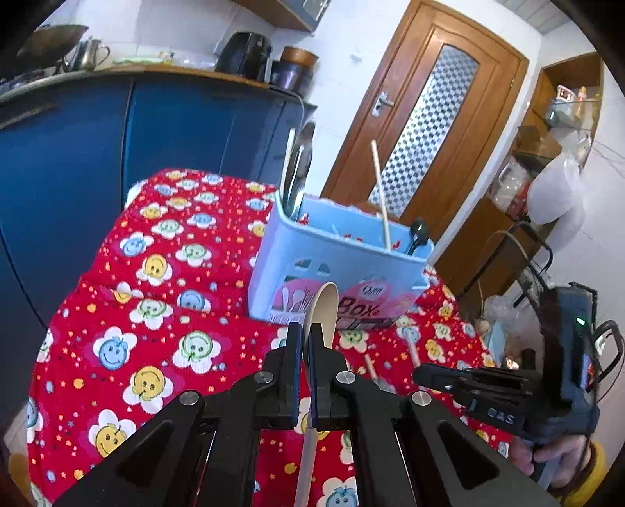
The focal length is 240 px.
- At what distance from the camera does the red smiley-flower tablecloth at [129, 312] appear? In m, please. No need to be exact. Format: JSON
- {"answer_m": 0.17}
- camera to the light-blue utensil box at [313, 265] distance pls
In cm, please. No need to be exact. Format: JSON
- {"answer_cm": 19}
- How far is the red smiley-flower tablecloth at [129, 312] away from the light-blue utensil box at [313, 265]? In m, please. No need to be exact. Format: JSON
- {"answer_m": 0.17}
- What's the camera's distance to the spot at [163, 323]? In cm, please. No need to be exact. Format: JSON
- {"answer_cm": 18}
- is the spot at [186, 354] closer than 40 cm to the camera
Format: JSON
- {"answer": true}
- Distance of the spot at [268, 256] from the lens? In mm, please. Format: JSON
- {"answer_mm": 194}
